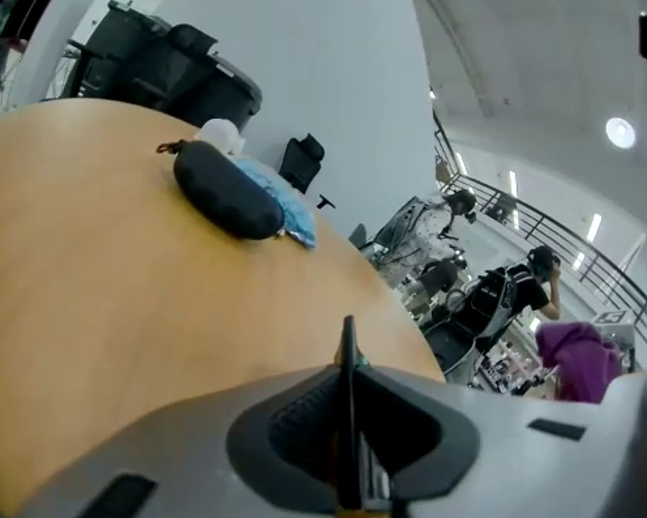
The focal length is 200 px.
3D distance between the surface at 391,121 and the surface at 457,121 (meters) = 5.51
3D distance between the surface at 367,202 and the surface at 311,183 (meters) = 0.86
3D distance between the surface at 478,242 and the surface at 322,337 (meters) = 4.95
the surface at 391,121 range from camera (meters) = 2.04
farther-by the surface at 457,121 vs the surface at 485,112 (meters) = 1.17
